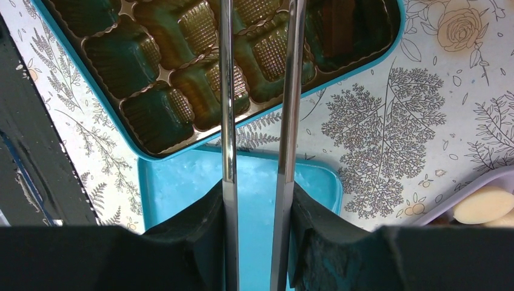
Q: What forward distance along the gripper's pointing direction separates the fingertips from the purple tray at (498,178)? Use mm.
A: 26
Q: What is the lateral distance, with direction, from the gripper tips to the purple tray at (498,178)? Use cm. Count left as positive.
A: -18.0
